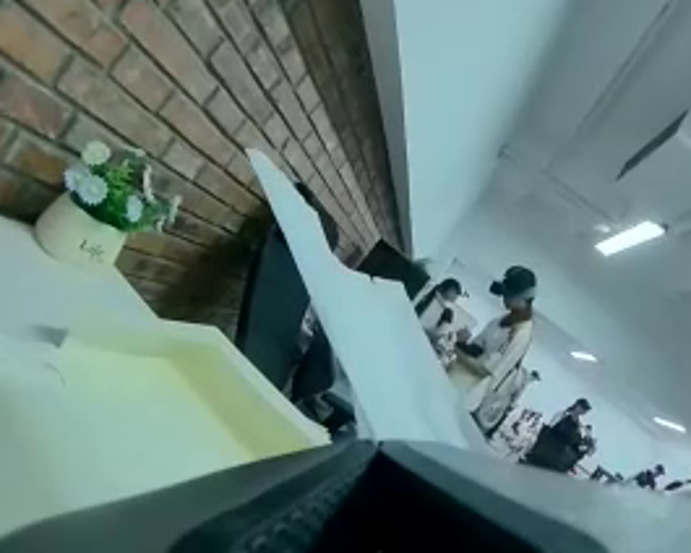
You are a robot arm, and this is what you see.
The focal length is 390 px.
<question>For the point at <666, 95> and the point at <108, 95>, whose distance to the camera is larger?</question>
<answer>the point at <666, 95></answer>
<question>Distance, the point at <601, 63> to the point at <666, 95>? A rough figure will do.</question>
<answer>roughly 0.49 metres</answer>
<question>Find which of the point at <405, 142> and the point at <136, 74> lies farther from the camera.</question>
<answer>the point at <405, 142></answer>
<question>Find the distance between the point at <405, 142> and the point at <194, 460>. A rough figure will do.</question>
<answer>roughly 1.08 metres</answer>
<question>Is it more than 0.6 metres from the camera to the point at <194, 460>?</question>
<answer>no</answer>
